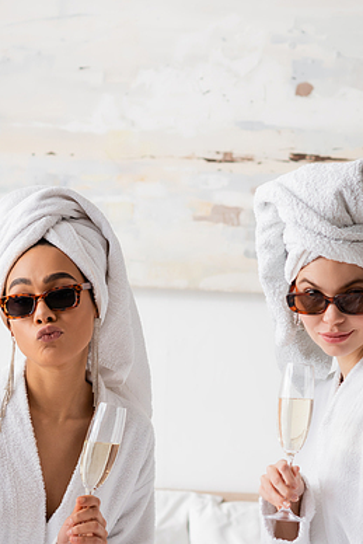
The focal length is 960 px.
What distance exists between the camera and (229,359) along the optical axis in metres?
3.54

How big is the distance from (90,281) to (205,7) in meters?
1.73

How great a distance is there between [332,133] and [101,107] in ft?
2.82

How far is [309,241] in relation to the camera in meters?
2.00

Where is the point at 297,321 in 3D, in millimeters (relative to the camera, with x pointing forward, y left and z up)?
(2247, -273, -117)

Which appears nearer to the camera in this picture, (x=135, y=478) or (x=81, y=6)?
(x=135, y=478)

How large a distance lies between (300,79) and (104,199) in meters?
0.85

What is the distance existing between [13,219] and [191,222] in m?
1.42

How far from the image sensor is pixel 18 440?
221 cm

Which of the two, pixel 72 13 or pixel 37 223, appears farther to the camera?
pixel 72 13

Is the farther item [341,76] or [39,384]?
[341,76]

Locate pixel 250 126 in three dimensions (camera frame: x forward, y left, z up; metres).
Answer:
(3.55, -0.25, 0.53)

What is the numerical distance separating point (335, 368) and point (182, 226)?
133cm

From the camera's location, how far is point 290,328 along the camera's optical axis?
2246 millimetres

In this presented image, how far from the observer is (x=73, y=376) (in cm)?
227

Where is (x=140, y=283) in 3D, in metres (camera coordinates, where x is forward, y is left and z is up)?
(3.52, 0.15, -0.04)

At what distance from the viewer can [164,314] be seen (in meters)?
3.55

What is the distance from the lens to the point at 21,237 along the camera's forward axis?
2150mm

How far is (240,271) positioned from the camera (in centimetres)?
352

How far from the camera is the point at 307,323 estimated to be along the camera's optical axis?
6.75 ft

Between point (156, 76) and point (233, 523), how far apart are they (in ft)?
5.38
